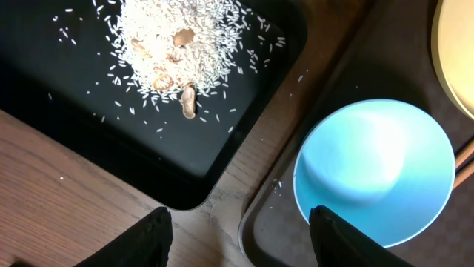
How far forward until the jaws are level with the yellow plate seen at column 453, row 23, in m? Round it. Roughly 0.14m
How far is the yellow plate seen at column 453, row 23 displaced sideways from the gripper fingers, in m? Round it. Right: 0.18m
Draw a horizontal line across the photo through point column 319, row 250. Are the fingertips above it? Yes
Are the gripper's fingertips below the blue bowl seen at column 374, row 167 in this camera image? Yes
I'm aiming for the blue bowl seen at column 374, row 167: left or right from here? Right
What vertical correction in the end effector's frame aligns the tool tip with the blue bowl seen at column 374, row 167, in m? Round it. Down: 0.06m
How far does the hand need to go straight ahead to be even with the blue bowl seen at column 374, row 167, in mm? Roughly 117mm
